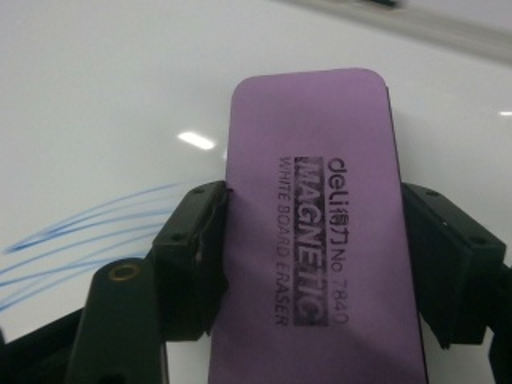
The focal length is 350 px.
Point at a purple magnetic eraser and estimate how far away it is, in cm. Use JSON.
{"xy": [316, 324], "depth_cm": 7.6}
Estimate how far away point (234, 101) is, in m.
0.098
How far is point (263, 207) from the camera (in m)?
0.086
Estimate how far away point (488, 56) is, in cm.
14.4
